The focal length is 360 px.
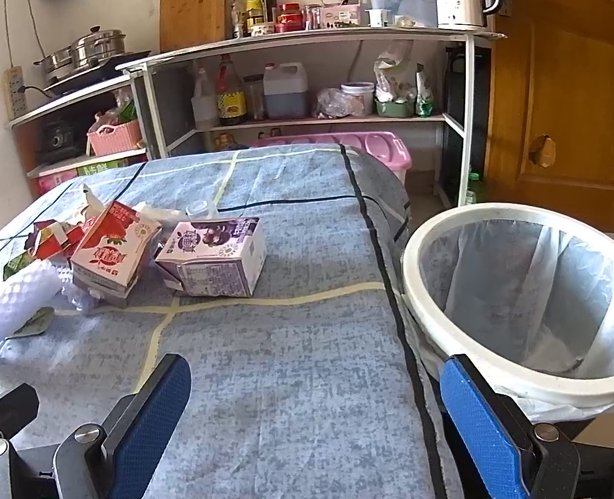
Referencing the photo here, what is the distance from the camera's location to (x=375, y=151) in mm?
1079

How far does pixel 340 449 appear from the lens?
0.148 metres

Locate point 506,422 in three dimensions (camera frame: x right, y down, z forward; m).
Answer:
(0.049, 0.042, 0.070)

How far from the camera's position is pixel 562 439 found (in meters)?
0.059

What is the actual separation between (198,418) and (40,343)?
0.548 ft

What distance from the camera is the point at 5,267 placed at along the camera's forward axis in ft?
0.833

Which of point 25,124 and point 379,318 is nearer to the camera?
point 379,318

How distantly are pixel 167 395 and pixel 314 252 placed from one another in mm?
205

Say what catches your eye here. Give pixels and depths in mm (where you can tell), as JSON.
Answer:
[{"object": "pink plastic box", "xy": [379, 146], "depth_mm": 1118}, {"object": "clear liner", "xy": [535, 305]}, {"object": "wooden door", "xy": [564, 50], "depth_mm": 833}]

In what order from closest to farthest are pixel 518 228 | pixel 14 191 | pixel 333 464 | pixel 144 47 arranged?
1. pixel 333 464
2. pixel 518 228
3. pixel 14 191
4. pixel 144 47

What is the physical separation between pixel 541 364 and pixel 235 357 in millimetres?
352

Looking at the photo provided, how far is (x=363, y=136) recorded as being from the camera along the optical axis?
4.045 ft

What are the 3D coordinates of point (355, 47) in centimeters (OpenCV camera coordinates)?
(19.0, -81.0, 125.3)

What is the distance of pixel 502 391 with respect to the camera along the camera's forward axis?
16.5cm

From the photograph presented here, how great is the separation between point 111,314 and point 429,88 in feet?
4.197

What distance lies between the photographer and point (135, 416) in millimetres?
75

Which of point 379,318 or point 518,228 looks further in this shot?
point 518,228

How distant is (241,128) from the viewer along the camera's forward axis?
4.566 ft
